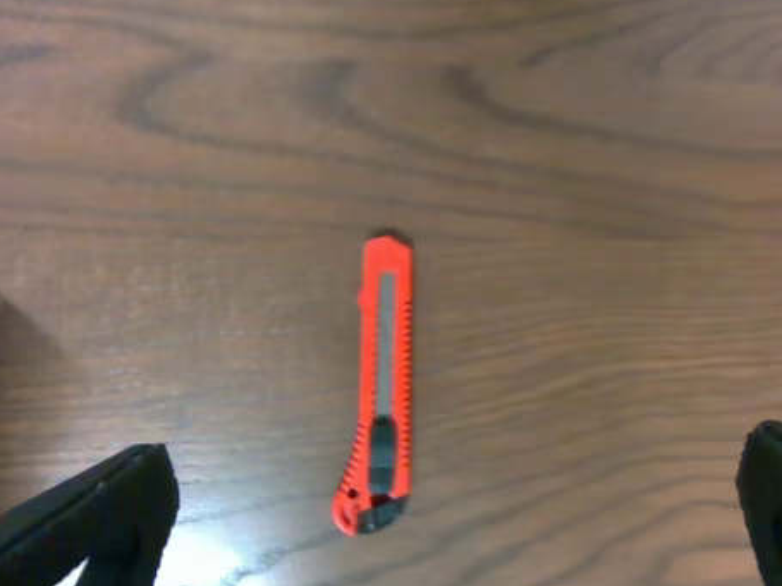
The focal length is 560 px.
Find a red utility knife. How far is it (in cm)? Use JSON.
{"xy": [373, 492], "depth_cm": 27.7}
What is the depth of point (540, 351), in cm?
30.5
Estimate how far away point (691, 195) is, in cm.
32.4
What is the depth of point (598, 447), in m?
0.306
